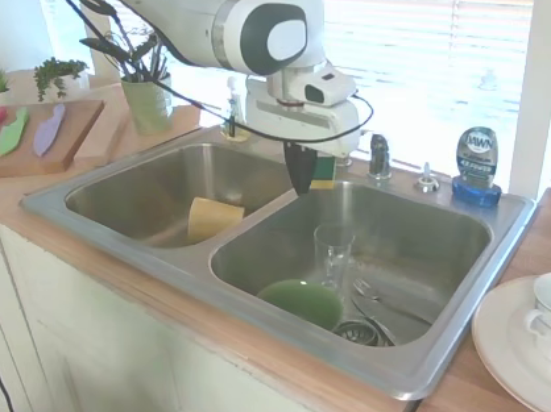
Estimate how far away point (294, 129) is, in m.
0.76
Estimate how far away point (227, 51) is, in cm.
60.9
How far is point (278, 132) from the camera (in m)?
0.79
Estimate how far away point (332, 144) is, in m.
0.72
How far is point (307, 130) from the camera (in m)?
0.74
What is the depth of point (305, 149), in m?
0.77
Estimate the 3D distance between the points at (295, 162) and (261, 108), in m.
0.10
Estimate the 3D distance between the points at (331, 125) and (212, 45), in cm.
19.0
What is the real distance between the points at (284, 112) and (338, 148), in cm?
10.7
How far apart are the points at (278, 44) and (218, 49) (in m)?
0.07
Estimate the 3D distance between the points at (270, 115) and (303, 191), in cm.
13.2
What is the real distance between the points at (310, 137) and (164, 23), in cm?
24.8
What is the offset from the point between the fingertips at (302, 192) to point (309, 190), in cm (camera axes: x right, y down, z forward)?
1.1, -0.4, -0.4
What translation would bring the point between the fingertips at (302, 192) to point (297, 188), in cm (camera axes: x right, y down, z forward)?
-0.8, -0.7, -1.1
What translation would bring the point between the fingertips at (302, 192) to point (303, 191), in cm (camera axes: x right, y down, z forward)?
0.3, -0.3, -1.6
